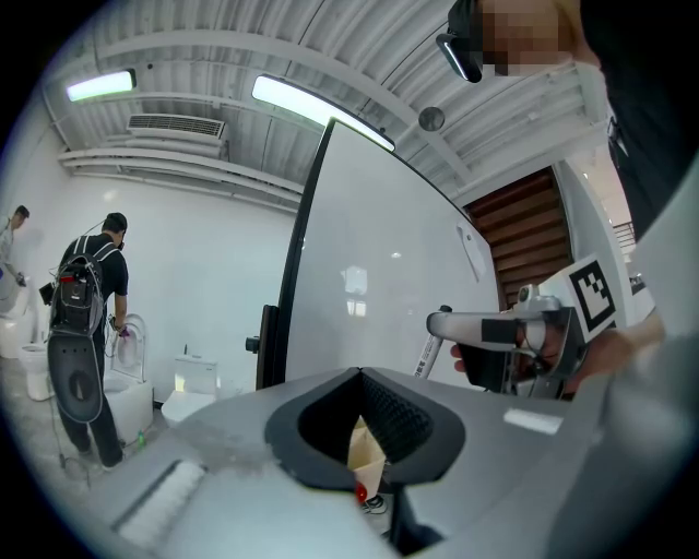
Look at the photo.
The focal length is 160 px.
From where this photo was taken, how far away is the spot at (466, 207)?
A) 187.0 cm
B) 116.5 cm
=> A
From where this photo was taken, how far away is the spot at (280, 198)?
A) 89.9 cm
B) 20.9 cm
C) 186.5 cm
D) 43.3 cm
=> C
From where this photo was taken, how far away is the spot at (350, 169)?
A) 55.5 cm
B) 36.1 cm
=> B
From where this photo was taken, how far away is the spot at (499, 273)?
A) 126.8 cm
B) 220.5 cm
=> B
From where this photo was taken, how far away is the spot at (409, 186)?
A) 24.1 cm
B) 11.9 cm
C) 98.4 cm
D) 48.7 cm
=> D
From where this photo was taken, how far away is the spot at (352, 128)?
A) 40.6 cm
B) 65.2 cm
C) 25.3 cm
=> A
